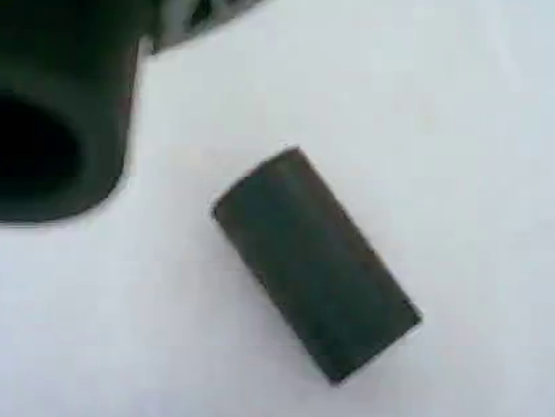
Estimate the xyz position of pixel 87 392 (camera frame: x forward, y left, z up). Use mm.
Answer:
(261, 83, -81)

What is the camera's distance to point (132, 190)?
0.754 ft

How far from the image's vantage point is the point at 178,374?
25.4 centimetres

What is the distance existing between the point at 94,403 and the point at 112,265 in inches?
2.67

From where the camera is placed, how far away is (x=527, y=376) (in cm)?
24.0

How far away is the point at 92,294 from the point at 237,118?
0.10m

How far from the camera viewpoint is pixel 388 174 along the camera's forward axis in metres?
0.22

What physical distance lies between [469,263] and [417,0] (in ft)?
0.32

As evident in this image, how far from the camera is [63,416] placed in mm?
266

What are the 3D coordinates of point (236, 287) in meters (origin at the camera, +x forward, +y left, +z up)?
(0.239, 0.016, -0.032)

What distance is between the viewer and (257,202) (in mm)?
193

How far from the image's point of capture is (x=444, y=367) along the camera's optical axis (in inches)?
9.52

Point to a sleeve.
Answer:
(4, 115)

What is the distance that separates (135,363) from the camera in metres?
0.26

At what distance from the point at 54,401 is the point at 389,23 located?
0.693 feet
